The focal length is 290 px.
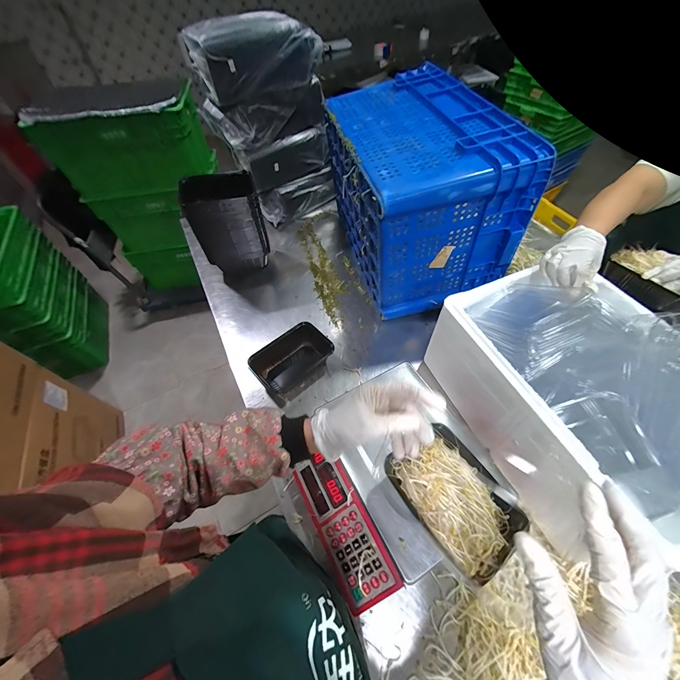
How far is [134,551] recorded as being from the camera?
0.741 ft

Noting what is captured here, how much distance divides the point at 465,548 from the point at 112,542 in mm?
395

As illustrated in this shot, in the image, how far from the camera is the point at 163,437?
326mm

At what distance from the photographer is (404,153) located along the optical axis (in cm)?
59.2

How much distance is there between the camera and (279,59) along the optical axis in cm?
77.1

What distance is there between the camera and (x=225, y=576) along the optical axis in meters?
0.244

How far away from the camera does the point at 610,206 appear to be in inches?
22.36

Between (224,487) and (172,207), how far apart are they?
1.522 m

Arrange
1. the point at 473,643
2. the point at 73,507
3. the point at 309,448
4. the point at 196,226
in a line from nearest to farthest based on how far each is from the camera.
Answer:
the point at 73,507 < the point at 309,448 < the point at 473,643 < the point at 196,226

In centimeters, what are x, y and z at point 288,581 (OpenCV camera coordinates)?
(-4.8, 22.8, 27.8)

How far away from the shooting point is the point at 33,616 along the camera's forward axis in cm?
16.0

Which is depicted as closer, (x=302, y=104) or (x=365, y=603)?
(x=365, y=603)

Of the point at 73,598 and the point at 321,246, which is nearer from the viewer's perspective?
the point at 73,598

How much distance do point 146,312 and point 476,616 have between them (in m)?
2.087

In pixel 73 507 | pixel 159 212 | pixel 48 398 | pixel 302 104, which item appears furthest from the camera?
pixel 159 212

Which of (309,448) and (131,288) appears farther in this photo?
(131,288)

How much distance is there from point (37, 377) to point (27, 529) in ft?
4.149

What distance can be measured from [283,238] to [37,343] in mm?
1294

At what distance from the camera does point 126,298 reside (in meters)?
1.995

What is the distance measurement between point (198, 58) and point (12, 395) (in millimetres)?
1149

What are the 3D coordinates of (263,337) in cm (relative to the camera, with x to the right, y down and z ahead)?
(-20.2, -0.6, 77.4)

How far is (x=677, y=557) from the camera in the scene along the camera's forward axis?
0.331 metres

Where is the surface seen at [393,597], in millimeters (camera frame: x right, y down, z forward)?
(87, 420, 480)
